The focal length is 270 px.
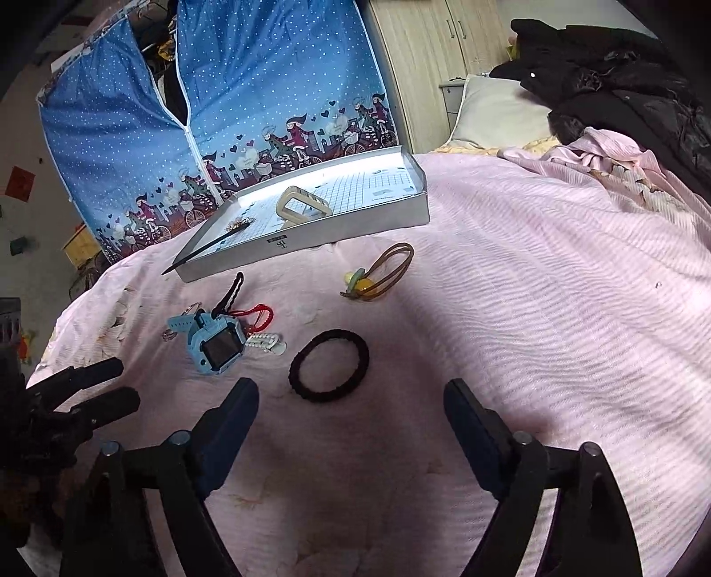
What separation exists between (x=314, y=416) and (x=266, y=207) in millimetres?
407

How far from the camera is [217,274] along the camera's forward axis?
1.082 ft

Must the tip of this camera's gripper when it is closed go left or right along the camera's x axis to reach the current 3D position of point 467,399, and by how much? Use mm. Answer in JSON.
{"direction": "right", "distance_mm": 42}

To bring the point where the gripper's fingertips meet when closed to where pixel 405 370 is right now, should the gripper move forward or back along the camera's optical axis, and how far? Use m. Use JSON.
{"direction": "forward", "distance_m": 0.028}

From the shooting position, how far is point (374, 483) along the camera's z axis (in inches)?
4.47

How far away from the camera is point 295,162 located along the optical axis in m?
0.939

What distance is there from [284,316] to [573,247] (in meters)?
0.247

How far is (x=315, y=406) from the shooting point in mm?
157

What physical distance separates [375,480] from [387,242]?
0.205 meters

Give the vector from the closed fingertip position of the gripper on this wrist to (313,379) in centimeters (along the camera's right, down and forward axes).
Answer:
(-2.6, 0.9, 4.4)

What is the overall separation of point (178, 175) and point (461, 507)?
4.063 ft

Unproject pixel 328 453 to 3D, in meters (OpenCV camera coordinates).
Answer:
(-0.012, 0.078, 0.132)

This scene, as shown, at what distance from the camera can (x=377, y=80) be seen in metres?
0.814

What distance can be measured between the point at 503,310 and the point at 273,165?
103.8 cm

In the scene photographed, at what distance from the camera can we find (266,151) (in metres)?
0.880

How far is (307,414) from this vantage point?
15.4 centimetres

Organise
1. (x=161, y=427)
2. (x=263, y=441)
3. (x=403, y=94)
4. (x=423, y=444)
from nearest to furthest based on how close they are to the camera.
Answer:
(x=423, y=444) < (x=263, y=441) < (x=161, y=427) < (x=403, y=94)

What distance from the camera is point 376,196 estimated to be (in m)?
0.346

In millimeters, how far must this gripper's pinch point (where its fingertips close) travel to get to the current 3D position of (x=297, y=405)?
52

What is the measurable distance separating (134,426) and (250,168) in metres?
1.008

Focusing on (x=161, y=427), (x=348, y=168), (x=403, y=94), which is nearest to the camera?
(x=161, y=427)

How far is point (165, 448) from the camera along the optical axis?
6.0 centimetres

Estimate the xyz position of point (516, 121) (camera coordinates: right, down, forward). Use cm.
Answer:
(40.9, -46.6, 46.2)

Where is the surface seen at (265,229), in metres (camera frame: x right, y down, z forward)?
(-0.127, -0.117, 0.376)

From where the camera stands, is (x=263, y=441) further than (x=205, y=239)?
No

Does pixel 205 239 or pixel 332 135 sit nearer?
pixel 205 239

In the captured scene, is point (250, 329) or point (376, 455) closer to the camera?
point (376, 455)
